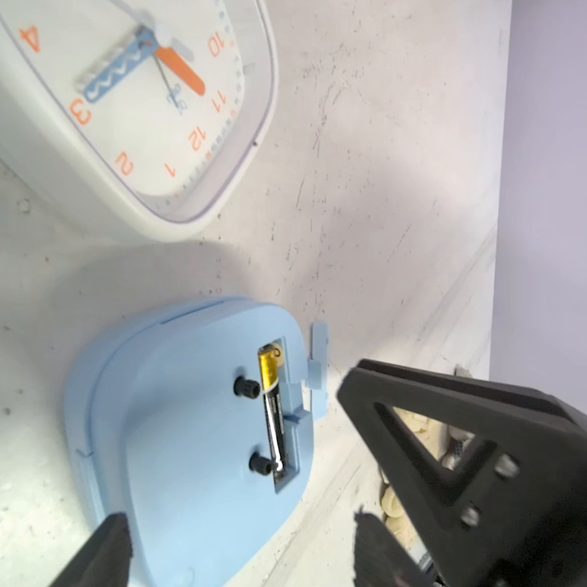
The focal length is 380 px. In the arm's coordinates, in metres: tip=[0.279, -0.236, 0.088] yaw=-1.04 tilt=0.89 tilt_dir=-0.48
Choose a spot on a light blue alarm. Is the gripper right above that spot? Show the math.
Light blue alarm: pixel (170, 436)
Spot straight below the gripper: (172, 493)
Gap right in the picture ~ -0.001 m
Gap up in the picture ~ 0.017 m
Picture right, in the arm's axes = (cos(yaw), sin(yaw)) = (cos(-1.04), sin(-1.04)) = (0.506, -0.862)
Picture up, in the arm's axes = (-sin(yaw), cos(yaw)) = (0.862, 0.506)
Move = gap right * picture right + gap up * picture up = -0.001 * (0.506, -0.862) + 0.017 * (0.862, 0.506) = (0.014, 0.009) m
Goal = tip + move = (0.279, -0.236) + (0.014, 0.009) = (0.293, -0.227) m
Length of the move = sqrt(0.014**2 + 0.009**2) = 0.017 m
Lined up (within 0.02 m)? 0.017 < 0.02, so yes
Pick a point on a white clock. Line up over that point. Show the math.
White clock: pixel (113, 85)
Spot straight below the gripper: (172, 493)
Gap right in the picture ~ -0.017 m
Gap up in the picture ~ 0.107 m
Picture right, in the arm's axes = (cos(yaw), sin(yaw)) = (cos(-1.04), sin(-1.04)) = (0.506, -0.862)
Picture up, in the arm's axes = (-sin(yaw), cos(yaw)) = (0.862, 0.506)
Move = gap right * picture right + gap up * picture up = -0.017 * (0.506, -0.862) + 0.107 * (0.862, 0.506) = (0.084, 0.069) m
Goal = tip + move = (0.279, -0.236) + (0.084, 0.069) = (0.363, -0.167) m
Length of the move = sqrt(0.084**2 + 0.069**2) = 0.109 m
Lined up before moving (within 0.02 m)? 0.109 >= 0.02, so no
